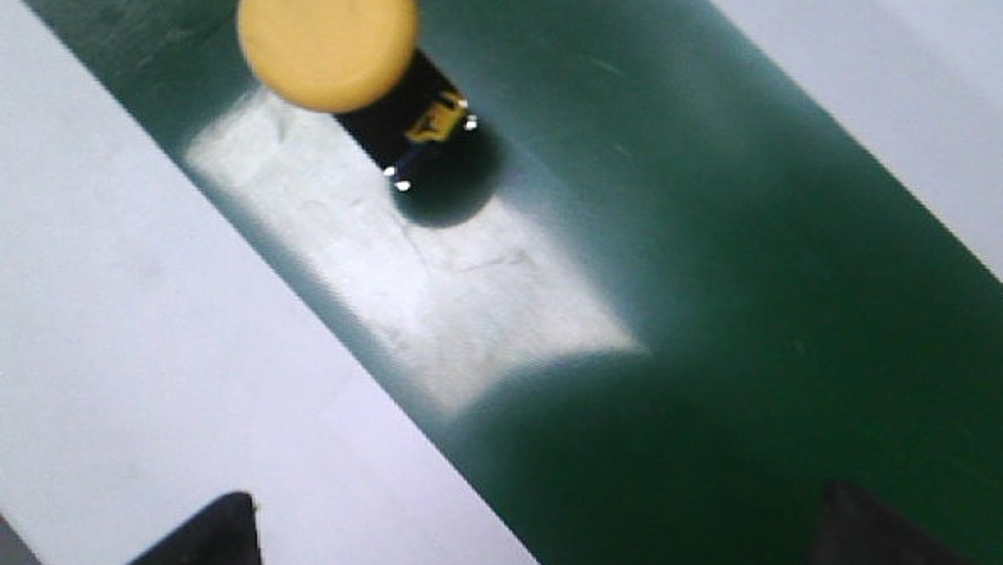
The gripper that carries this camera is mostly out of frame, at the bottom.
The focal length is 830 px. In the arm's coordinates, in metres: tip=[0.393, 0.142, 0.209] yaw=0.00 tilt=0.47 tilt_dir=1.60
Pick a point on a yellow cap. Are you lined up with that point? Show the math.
Yellow cap: at (328, 22)
Spot straight below the gripper: (561, 485)
Offset right in the picture ≈ -0.033 m
Offset up in the picture ≈ 0.082 m
Picture right, in the arm's axes = (cos(yaw), sin(yaw)) = (cos(0.00), sin(0.00)) = (1.000, 0.000)
Picture up, in the arm's axes = (-sin(yaw), cos(yaw)) = (0.000, 1.000)
Move = offset right × picture right + offset up × picture up = -0.033 × (1.000, 0.000) + 0.082 × (0.000, 1.000) = (-0.033, 0.082) m
Goal = tip + move = (0.393, 0.142) + (-0.033, 0.082) = (0.360, 0.224) m
Distance to move = √((-0.033)² + 0.082²) = 0.088 m
Lined up (within 0.02 m)? 0.088 ≥ 0.02, so no
